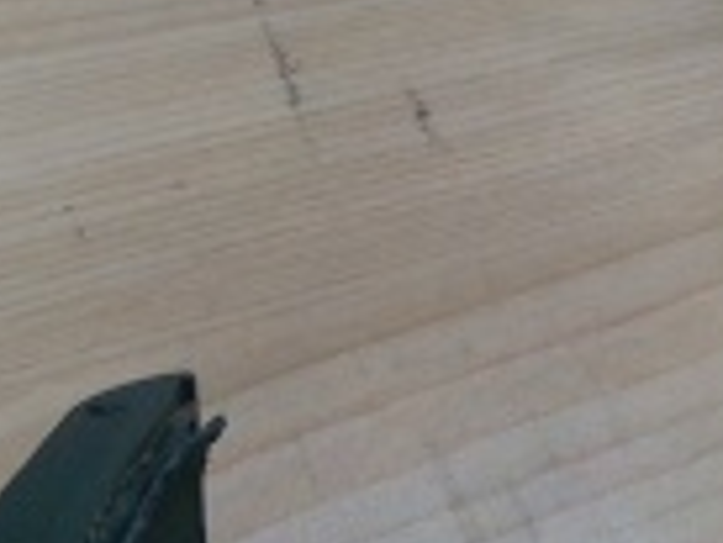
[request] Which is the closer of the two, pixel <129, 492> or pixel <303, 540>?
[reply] pixel <129, 492>
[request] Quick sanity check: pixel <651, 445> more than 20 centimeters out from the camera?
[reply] no
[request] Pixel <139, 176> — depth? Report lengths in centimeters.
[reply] 20 centimeters
